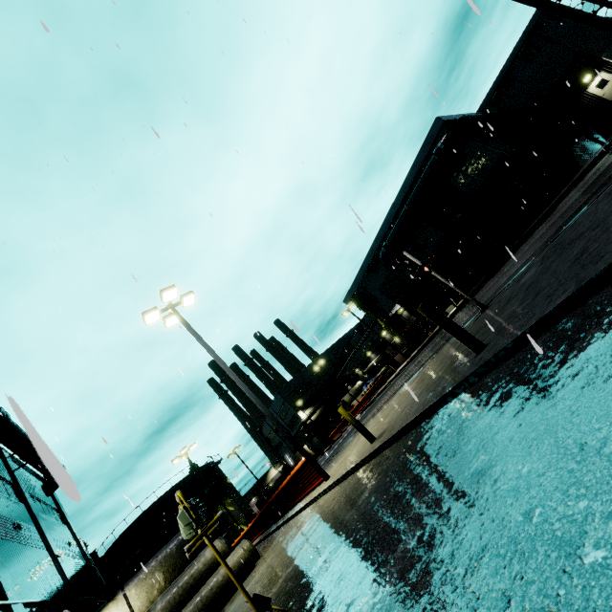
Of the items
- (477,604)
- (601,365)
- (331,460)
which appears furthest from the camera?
(331,460)

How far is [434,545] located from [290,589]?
389cm

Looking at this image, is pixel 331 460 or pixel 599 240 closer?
pixel 599 240

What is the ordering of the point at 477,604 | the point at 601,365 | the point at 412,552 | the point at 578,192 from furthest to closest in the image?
the point at 578,192
the point at 412,552
the point at 601,365
the point at 477,604

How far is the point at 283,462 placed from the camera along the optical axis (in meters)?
77.6

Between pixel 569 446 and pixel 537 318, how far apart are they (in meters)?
2.30

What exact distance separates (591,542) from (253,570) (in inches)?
533

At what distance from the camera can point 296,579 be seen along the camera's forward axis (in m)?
4.92

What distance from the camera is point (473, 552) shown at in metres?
1.82

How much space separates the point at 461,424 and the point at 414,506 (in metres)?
1.17

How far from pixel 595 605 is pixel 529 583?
1.10ft

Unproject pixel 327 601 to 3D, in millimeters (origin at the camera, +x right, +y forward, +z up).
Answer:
(223, 3174, -3060)

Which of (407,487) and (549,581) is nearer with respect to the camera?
(549,581)

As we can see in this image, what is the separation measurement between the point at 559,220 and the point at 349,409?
47702mm

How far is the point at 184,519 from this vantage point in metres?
3.08

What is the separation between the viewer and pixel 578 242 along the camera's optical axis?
15.9 ft

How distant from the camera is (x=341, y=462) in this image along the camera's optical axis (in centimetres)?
1132

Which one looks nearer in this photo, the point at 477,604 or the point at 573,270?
the point at 477,604

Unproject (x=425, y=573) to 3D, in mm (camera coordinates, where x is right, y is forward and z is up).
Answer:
(810, 2082, -1819)

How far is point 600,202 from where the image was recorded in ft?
19.1

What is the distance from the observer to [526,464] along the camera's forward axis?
202 cm

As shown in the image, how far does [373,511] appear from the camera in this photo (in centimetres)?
412

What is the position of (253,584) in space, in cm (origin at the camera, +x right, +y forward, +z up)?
(-145, 851, -775)
